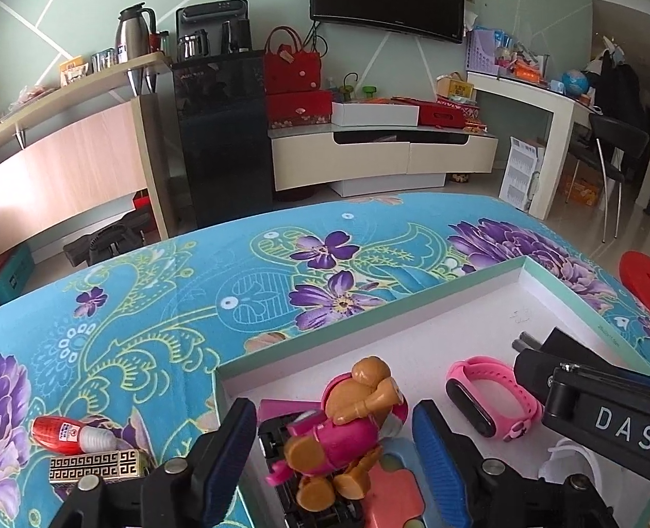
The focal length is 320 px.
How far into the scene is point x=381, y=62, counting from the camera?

1.47m

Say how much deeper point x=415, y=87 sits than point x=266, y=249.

1.32m

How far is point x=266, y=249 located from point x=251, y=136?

0.94m

